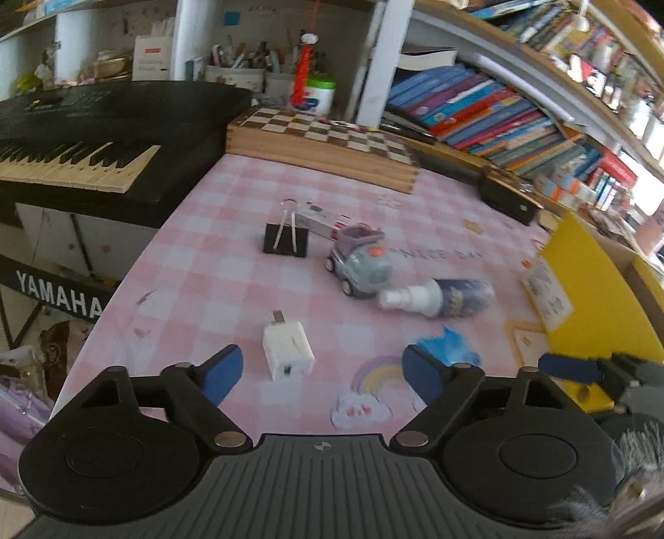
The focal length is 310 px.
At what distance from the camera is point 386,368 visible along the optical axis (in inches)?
8.79

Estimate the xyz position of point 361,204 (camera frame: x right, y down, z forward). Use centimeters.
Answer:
(5.3, -9.3, 39.3)

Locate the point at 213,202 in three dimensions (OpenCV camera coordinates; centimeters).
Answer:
(-12.0, -8.2, 32.9)

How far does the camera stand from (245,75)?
1.912ft

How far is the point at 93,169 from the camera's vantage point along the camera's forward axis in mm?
313

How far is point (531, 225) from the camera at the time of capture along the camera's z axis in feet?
1.696

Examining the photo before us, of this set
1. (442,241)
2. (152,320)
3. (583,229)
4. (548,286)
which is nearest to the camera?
(152,320)

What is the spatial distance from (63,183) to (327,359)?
1.287 feet

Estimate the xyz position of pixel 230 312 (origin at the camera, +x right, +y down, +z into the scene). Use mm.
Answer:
(-69, 28, 230)

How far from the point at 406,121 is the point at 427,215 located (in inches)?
10.60

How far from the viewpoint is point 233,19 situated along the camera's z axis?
23.22 inches

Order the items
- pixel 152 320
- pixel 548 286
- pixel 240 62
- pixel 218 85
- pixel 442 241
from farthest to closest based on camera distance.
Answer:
pixel 240 62, pixel 218 85, pixel 442 241, pixel 548 286, pixel 152 320

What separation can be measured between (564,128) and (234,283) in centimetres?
81.1

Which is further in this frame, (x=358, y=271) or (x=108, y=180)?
(x=108, y=180)

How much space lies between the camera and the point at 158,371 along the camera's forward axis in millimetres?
180

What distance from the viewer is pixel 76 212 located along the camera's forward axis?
308mm

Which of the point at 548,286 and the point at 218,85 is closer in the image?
the point at 548,286

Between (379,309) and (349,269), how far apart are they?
0.145 feet

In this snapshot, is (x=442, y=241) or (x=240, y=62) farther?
(x=240, y=62)

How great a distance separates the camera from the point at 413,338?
25.0 centimetres

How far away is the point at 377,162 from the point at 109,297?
67.7 centimetres

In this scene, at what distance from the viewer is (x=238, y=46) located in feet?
1.909
